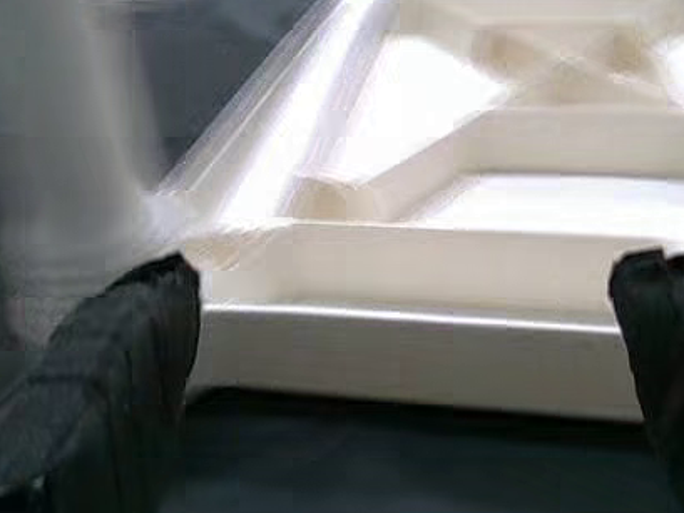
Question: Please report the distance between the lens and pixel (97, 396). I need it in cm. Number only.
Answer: 6.8

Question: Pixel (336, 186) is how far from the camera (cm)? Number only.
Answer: 25.0

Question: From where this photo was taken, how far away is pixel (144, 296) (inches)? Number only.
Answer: 3.4

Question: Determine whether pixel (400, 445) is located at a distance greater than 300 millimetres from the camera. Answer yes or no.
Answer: No

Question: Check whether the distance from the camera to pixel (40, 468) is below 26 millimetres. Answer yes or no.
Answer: No

